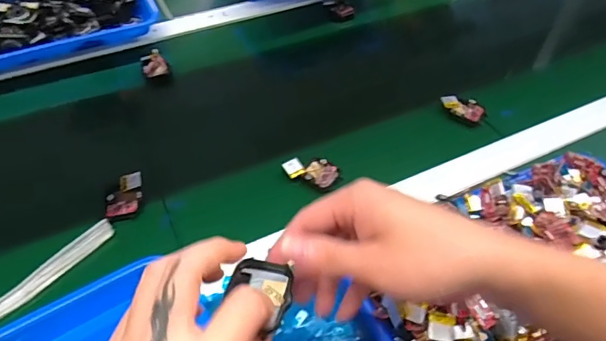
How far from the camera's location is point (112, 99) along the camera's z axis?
99.4cm

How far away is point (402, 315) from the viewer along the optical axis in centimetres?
36.9

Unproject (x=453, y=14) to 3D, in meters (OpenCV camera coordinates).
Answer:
(0.447, -0.461, 1.337)

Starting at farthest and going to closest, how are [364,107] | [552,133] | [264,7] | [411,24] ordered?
[364,107]
[411,24]
[552,133]
[264,7]

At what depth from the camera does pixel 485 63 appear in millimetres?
1354

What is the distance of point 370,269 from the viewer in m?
0.256

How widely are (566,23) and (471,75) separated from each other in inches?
12.44

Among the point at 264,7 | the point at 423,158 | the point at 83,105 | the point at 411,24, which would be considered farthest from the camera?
the point at 411,24

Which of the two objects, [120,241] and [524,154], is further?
[524,154]

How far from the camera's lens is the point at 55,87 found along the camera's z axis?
2.515ft

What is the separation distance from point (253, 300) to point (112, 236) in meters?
0.294

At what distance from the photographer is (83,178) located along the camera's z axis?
3.251 feet

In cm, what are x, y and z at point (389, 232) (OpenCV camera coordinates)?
(5.0, 3.5, 25.9)

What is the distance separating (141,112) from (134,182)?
22.89 inches

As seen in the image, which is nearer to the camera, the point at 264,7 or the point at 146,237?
the point at 146,237

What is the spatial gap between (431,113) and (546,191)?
218 mm

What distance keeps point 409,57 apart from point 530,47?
0.370m

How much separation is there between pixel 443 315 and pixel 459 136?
30.3cm

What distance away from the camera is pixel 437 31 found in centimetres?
139.2

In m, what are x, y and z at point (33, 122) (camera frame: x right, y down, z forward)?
(-0.524, -0.094, 0.898)

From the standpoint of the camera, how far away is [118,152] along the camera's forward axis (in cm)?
102.9

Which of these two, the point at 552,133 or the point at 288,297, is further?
the point at 552,133

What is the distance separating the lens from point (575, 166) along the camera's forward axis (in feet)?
1.601
